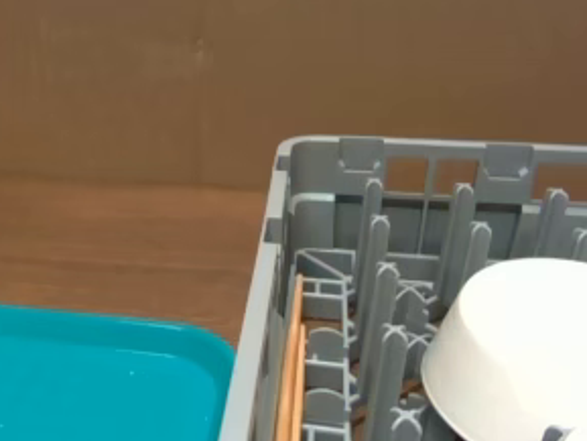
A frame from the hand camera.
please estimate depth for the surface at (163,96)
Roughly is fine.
about 595 mm
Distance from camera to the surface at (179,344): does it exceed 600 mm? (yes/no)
no
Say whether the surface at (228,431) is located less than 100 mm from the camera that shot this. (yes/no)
no
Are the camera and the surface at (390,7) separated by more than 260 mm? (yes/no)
yes
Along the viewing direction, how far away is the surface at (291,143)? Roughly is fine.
about 447 mm
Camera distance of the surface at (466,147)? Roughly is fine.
about 459 mm
